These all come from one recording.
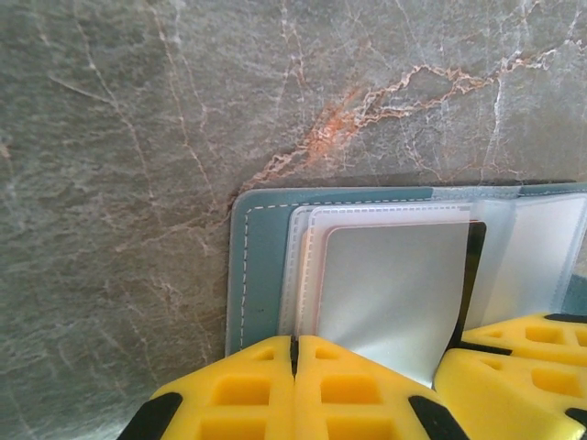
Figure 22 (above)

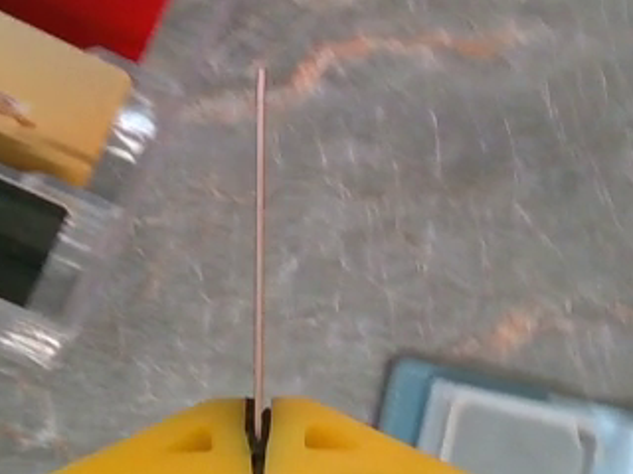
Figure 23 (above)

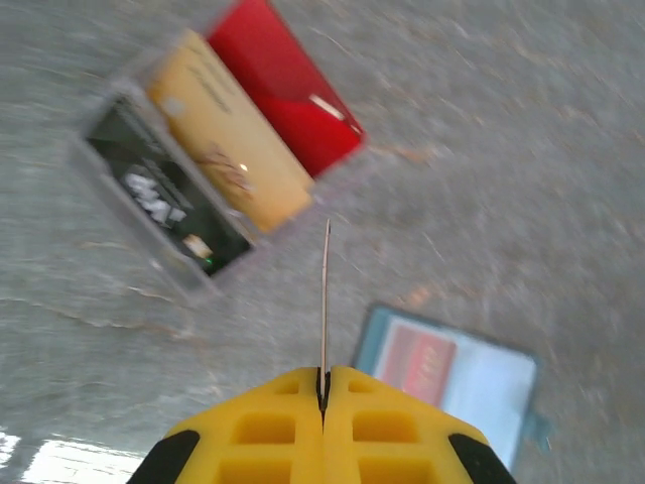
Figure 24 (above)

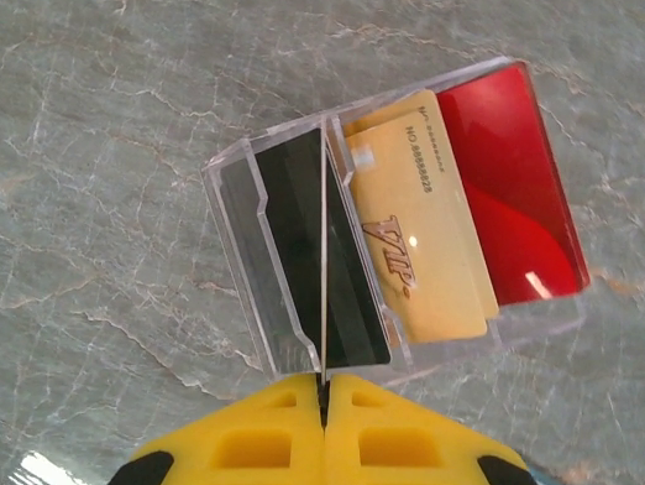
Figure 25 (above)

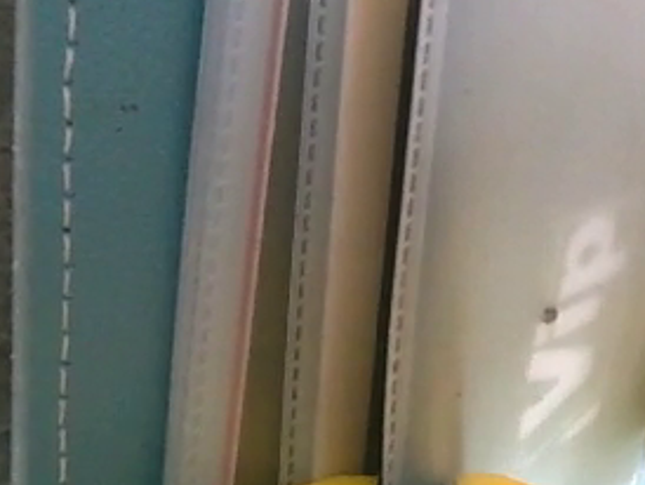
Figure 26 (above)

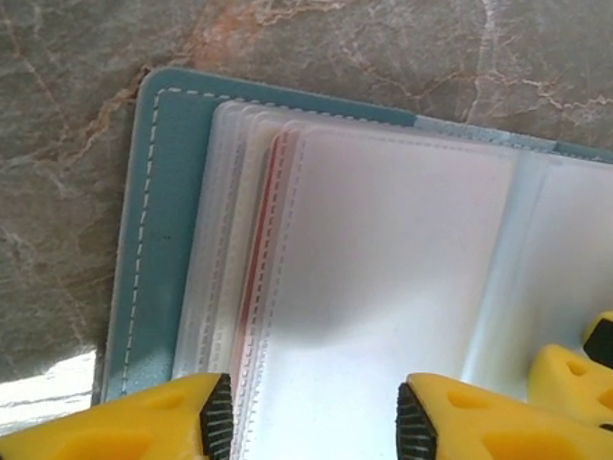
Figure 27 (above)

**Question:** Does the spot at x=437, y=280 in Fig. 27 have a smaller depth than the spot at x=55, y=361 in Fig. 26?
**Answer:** No

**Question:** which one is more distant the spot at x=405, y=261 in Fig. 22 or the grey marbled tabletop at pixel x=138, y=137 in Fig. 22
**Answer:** The spot at x=405, y=261 in Fig. 22

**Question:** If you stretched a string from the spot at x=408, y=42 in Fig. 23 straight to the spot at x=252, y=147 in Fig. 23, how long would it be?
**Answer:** Approximately 7 cm

